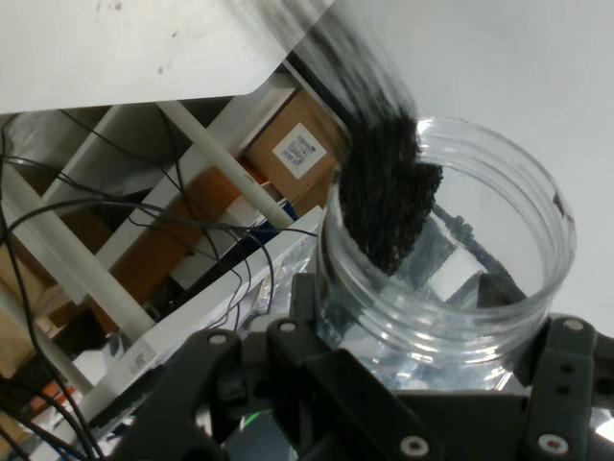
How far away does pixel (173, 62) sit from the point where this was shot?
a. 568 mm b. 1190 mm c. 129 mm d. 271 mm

a.

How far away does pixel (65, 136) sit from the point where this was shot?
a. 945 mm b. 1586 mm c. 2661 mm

b.

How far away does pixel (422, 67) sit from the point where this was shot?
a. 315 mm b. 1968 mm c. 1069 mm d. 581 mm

c.

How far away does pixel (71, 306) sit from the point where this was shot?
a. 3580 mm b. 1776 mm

b.

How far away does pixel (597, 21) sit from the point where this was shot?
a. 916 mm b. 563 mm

a.

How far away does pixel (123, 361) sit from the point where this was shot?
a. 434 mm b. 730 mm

b.

